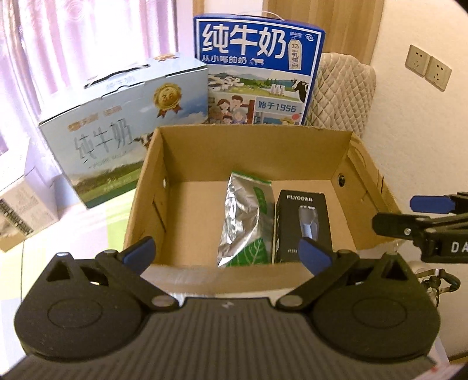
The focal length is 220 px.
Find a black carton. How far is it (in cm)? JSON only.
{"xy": [301, 212], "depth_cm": 31.4}
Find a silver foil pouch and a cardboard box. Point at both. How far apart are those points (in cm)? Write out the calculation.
Silver foil pouch: pixel (249, 203), depth ≈ 32.8 cm
Cardboard box: pixel (96, 128), depth ≈ 26.5 cm
Difference in the image plane ≈ 24.7 cm
Depth difference = 32.8 − 26.5 = 6.3 cm
Distance = √(difference in the image plane² + depth difference²) = √(24.7² + 6.3²) = 25.5 cm
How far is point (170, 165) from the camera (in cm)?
36.5
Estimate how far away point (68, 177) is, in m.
0.284
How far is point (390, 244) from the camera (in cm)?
19.2
